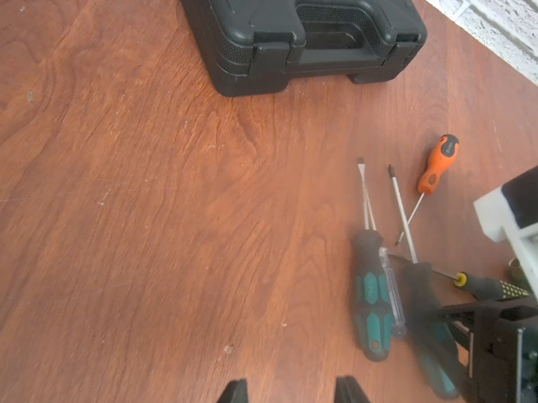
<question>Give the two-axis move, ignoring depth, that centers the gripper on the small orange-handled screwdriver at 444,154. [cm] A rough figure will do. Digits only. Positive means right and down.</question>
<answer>(17, -1)</answer>
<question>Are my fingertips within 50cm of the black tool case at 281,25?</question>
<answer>yes</answer>
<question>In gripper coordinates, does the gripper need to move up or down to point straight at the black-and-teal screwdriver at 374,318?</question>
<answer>down</answer>
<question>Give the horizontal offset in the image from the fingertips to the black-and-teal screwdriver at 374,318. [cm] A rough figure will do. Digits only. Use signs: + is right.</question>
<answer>6</answer>
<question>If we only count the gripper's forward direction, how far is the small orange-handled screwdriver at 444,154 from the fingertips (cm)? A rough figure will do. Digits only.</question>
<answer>26</answer>
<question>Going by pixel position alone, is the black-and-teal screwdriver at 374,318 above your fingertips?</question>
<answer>yes</answer>
